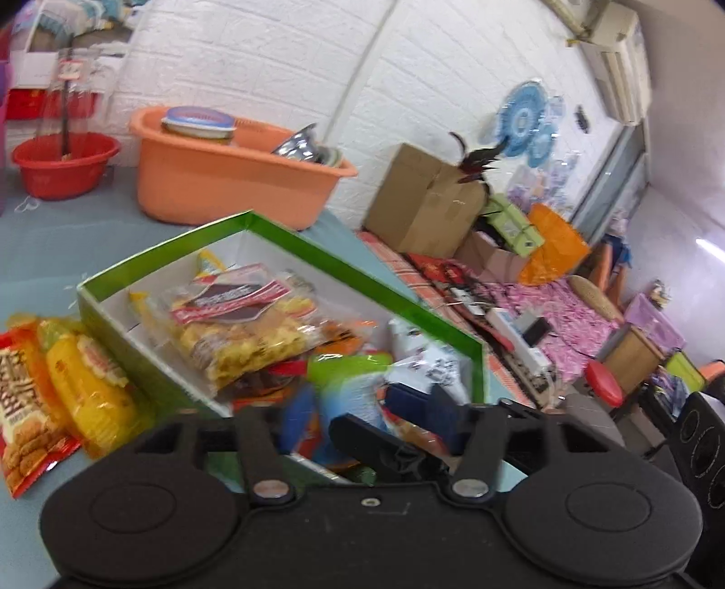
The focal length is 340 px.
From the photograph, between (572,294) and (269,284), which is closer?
(269,284)

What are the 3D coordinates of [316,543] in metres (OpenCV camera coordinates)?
(-0.009, 0.039, 0.047)

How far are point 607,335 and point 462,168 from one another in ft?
3.983

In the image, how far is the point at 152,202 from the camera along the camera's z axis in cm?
33.3

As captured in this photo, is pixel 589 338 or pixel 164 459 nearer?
pixel 164 459

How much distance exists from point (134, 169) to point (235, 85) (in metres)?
0.228

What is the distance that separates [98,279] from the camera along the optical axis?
0.530 ft

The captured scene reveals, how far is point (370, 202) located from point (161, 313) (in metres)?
0.747

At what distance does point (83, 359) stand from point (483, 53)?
1.014 m

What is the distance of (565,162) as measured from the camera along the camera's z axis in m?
1.315

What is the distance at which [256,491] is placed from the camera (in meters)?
0.058

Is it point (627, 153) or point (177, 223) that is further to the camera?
point (627, 153)

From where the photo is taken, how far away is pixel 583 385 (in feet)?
4.832

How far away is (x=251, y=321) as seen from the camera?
182 millimetres

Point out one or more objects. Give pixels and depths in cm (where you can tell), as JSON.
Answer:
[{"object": "green-and-blue snack packet", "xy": [349, 394]}, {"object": "orange basin", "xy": [218, 181], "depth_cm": 34.2}, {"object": "yellow packet", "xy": [86, 385], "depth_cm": 12.3}, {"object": "red packet", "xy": [23, 408]}, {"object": "red bowl", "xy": [59, 168]}, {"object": "open green box", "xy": [360, 284], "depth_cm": 32.5}]

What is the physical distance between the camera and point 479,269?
0.938 m

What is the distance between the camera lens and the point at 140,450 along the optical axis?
0.066 m

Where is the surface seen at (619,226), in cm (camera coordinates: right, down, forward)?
(217.5, -74.1, 230.0)
